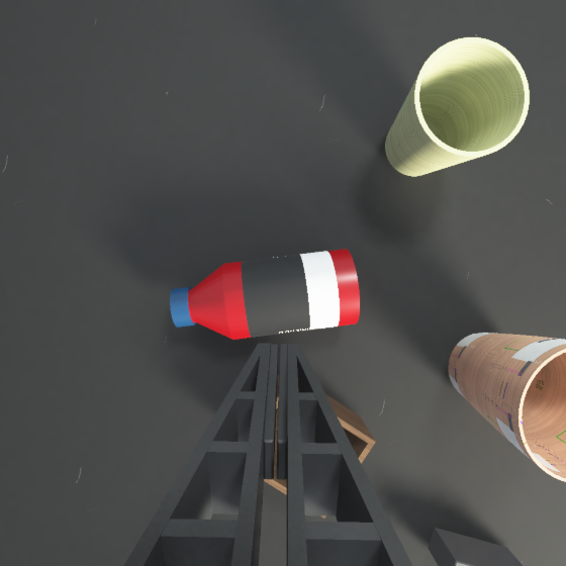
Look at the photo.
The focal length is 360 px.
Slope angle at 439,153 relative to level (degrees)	84 deg
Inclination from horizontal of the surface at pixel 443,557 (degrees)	90 deg
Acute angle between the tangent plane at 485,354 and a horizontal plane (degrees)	83 deg
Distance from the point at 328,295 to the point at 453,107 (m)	0.18 meters
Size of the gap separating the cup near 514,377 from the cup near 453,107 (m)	0.13 meters
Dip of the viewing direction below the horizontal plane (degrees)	87 deg
